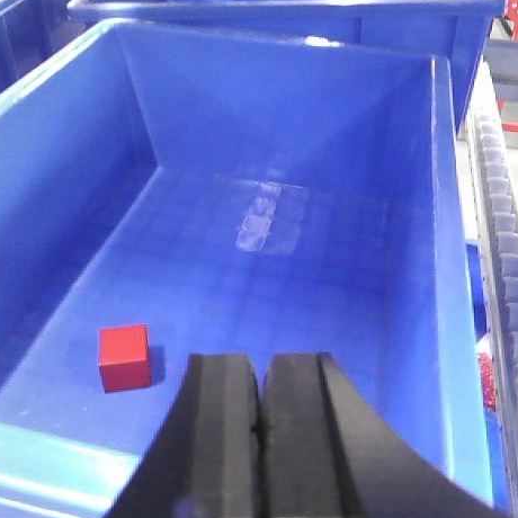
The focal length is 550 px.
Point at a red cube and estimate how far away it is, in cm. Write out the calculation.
Pixel: (123, 357)
Edge pixels: (120, 327), (127, 389)
Span in the image = sqrt((127 - 120)^2 + (389 - 327)^2) = 62 px
Actual span ≈ 4.7 cm
Distance from the camera = focal length * actual span / span in the image = 550 * 4.7 / 62 = 41.7 cm
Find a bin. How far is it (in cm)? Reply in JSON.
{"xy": [443, 214], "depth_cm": 34.0}
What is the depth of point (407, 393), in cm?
32.3
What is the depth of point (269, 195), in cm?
63.5
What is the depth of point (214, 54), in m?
0.579
